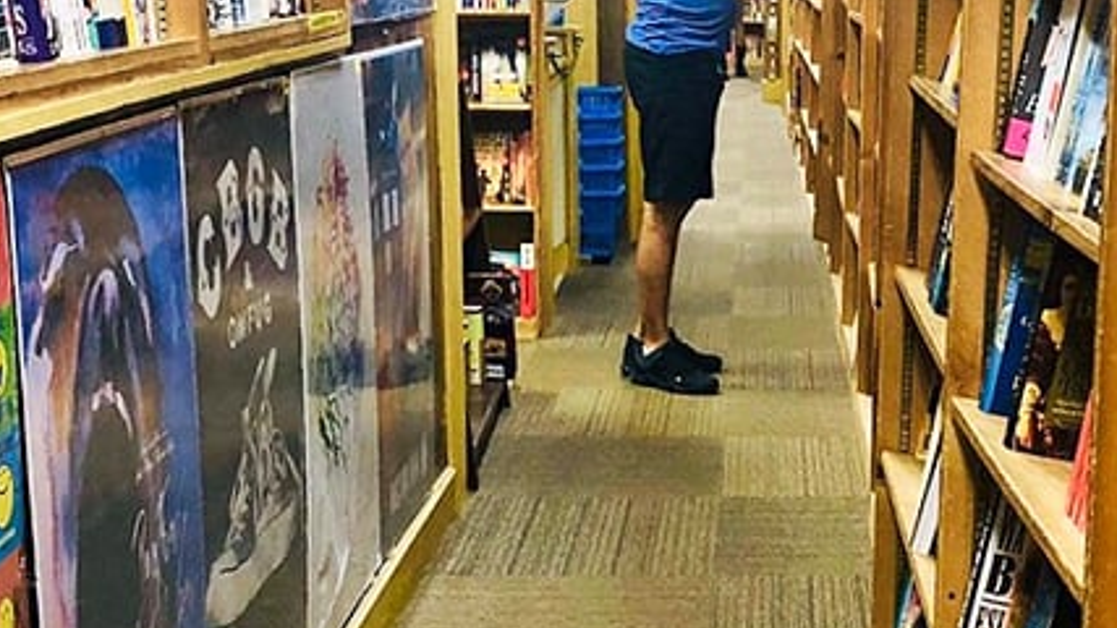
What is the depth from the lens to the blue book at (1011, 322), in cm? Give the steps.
Edges: (1032, 228), (1002, 418)
Physical size parallel to the image plane ≈ 21.2 cm
Size in pixels = √((1032 - 1002)² + (418 - 228)²) = 192 px
Focal length ≈ 2130 px
Depth = focal length · physical size / size in pixels = 2130 · 21.2 / 192 = 235.2 cm
